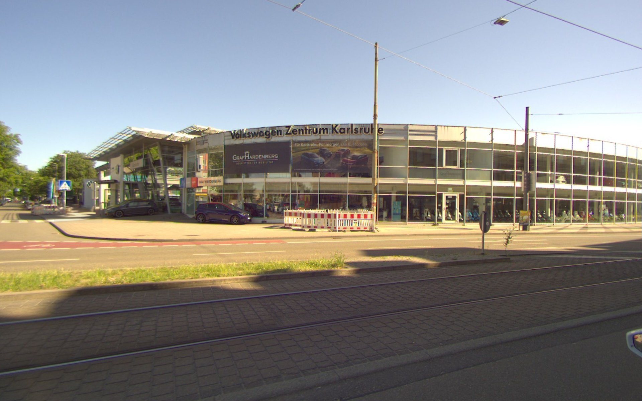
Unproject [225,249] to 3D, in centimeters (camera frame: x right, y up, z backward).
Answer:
(-314, -143, -1059)

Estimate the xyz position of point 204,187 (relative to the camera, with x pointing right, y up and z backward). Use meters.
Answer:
(-11.93, 1.49, -33.12)

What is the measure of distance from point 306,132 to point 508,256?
1809cm

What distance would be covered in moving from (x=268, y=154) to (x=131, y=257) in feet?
58.3

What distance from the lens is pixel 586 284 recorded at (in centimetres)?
605

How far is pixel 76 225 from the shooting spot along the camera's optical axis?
18936mm

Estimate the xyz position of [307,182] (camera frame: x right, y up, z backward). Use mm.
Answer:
(-1301, 1585, -26102)

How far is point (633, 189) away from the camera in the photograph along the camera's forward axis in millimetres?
31589

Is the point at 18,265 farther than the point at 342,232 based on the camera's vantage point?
No

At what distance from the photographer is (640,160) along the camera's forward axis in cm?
3255

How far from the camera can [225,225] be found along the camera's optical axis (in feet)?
66.8

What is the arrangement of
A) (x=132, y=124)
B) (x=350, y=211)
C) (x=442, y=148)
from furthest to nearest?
(x=132, y=124)
(x=442, y=148)
(x=350, y=211)

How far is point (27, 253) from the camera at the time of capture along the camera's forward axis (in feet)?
29.9

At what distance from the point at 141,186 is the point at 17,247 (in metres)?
29.4

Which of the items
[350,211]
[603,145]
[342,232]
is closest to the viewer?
[342,232]

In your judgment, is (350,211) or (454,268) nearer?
(454,268)

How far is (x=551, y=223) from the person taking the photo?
24.4m

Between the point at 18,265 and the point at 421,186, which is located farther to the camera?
the point at 421,186

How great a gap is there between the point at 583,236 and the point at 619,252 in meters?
6.52

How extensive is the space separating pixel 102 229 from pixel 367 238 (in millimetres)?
13604

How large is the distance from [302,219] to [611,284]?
15621 millimetres

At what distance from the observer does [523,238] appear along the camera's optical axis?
15.0m

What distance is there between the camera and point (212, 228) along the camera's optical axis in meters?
18.0
